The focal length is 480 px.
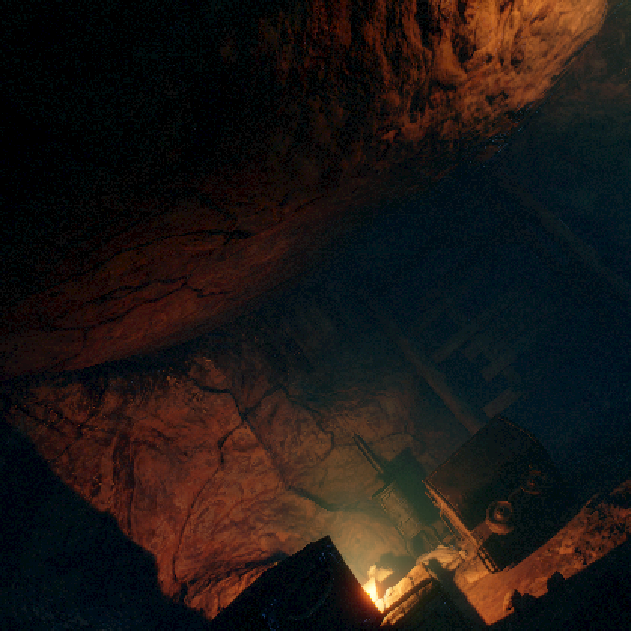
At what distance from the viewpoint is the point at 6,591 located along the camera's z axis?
232 inches

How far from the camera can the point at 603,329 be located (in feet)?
27.3

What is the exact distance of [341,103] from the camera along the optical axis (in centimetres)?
405

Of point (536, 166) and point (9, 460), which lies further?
point (536, 166)

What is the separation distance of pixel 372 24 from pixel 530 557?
6.07 meters

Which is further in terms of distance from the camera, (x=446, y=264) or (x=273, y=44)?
(x=446, y=264)

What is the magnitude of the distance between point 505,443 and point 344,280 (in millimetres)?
4680

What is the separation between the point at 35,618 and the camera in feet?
19.5

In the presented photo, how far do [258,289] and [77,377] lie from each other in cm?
313

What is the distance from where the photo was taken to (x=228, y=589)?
24.9 feet

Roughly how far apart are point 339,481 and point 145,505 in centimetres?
388

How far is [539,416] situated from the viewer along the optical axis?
10378 mm

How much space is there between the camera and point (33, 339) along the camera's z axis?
510cm

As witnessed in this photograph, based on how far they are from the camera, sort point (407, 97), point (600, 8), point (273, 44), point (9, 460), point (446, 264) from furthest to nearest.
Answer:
point (446, 264)
point (600, 8)
point (9, 460)
point (407, 97)
point (273, 44)

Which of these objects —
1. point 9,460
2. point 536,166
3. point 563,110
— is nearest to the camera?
point 9,460

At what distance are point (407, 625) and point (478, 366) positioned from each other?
7.10 m

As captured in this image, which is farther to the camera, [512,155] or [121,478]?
[512,155]

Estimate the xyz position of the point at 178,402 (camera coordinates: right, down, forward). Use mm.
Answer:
(-2258, 1395, 8149)

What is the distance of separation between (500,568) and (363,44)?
19.9 feet

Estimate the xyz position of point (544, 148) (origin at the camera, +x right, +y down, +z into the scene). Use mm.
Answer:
(4530, -3329, 9223)

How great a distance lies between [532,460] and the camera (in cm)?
660

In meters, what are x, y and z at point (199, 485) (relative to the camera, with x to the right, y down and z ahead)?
(-1.99, 2.87, 8.67)

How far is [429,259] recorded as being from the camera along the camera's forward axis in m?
10.8
